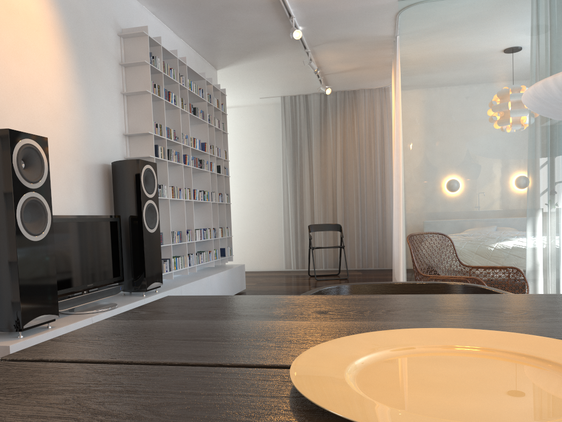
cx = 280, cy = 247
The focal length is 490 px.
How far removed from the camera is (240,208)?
8.23 m

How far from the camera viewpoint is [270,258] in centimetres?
818

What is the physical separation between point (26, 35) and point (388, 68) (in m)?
4.71

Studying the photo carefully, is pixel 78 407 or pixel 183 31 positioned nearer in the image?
pixel 78 407

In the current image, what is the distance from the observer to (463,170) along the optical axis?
436cm

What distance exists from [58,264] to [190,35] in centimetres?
320

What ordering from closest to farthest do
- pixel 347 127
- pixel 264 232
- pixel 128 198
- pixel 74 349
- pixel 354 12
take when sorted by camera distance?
pixel 74 349 < pixel 128 198 < pixel 354 12 < pixel 347 127 < pixel 264 232

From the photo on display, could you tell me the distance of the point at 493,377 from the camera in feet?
1.67

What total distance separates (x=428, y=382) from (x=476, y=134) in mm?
4293

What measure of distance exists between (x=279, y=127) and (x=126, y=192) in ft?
16.0

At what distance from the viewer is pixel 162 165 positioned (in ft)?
13.7

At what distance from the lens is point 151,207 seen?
369cm

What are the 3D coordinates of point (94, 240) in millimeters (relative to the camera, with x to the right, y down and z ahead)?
(-1214, -47, 3162)

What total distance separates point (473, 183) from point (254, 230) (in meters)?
4.43

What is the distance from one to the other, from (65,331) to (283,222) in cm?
536

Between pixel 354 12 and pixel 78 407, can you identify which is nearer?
pixel 78 407

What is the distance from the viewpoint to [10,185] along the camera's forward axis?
2294 mm

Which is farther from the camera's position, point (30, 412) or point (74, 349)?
point (74, 349)

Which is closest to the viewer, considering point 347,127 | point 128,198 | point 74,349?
point 74,349

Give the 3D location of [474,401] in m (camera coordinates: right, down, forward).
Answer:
(0.18, 0.14, 0.45)

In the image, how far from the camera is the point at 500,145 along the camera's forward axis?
429 cm

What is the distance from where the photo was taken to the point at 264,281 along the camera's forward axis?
6796 millimetres

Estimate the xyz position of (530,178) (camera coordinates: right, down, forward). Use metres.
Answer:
(2.18, -0.61, 4.25)
